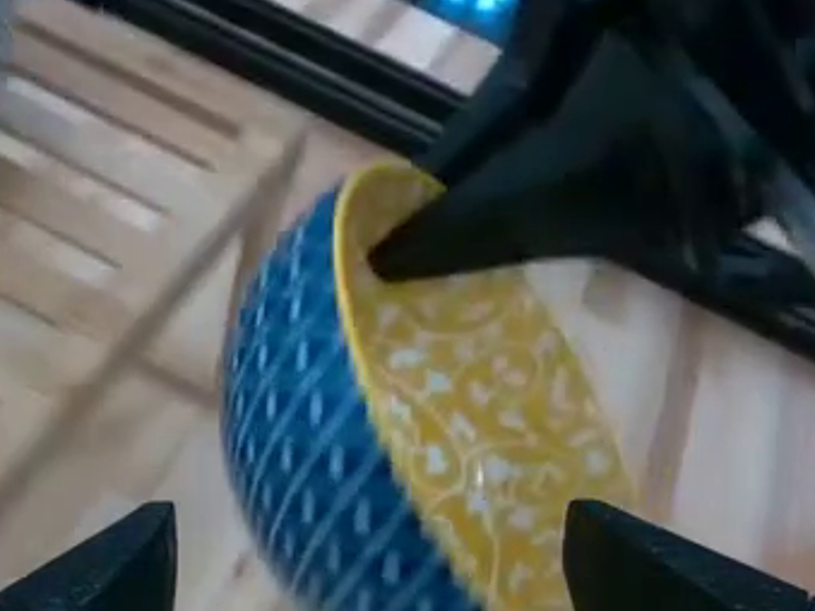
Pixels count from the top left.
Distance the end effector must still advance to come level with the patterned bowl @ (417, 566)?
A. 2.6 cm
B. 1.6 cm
A

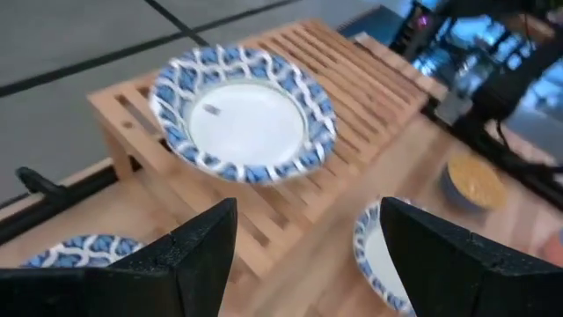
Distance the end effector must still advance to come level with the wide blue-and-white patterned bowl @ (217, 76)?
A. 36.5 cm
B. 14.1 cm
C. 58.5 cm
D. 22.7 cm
D

